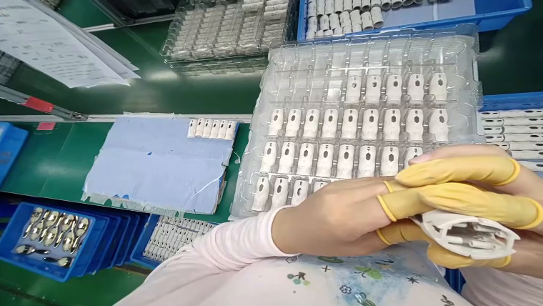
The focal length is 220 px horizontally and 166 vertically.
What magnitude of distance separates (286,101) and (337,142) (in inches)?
5.90

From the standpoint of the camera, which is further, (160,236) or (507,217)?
(160,236)

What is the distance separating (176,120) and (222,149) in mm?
235

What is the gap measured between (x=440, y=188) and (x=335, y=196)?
6.2cm

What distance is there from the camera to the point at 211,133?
69.7 centimetres

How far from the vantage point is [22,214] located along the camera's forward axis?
1350 mm

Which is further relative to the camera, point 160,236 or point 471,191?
point 160,236

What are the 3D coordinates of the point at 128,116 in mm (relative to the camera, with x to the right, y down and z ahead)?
(-524, -176, 832)

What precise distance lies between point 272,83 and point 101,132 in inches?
32.21

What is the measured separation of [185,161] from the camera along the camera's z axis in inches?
27.47

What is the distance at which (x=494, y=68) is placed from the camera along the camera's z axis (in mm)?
680

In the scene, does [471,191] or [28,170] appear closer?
[471,191]

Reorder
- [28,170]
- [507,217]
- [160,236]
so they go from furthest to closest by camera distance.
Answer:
[160,236] > [28,170] > [507,217]

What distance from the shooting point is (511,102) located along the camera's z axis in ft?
1.734

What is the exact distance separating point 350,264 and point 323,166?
0.203 m

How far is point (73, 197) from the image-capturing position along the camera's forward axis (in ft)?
2.807

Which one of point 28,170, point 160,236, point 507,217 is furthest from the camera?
point 160,236

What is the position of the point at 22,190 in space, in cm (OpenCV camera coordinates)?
(-104.5, 20.7, 92.9)

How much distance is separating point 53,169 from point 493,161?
4.229ft

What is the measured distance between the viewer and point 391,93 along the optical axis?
1.342 feet

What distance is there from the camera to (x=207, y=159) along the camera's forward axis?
676mm

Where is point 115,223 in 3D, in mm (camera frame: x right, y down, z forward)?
(-884, 528, 1242)

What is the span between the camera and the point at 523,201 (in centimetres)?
10.3
